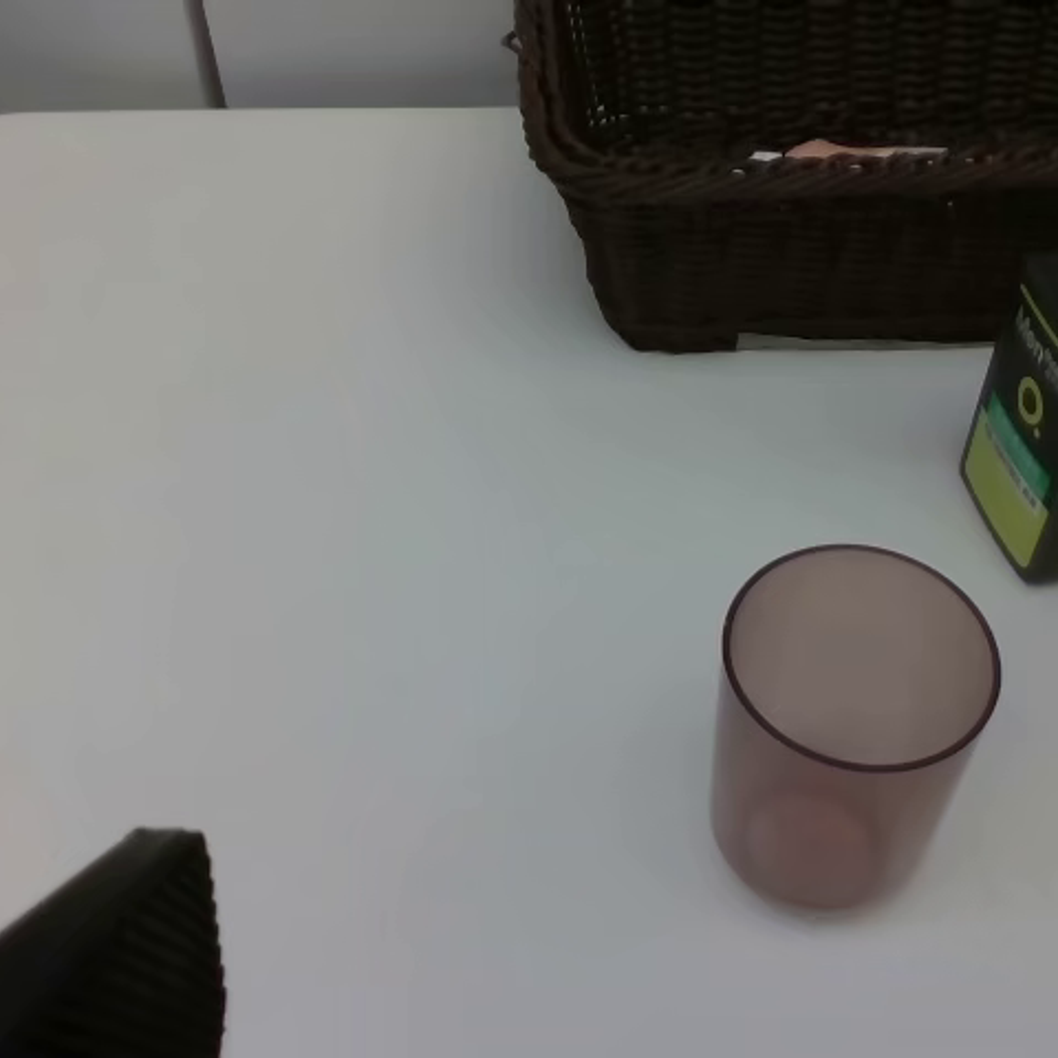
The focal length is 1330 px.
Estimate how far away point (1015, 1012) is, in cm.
36.4
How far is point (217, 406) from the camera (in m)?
0.51
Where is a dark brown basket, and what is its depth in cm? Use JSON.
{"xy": [1056, 104], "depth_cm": 62.2}
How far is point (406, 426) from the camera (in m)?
0.51
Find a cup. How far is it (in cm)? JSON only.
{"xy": [860, 662], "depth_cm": 37.9}
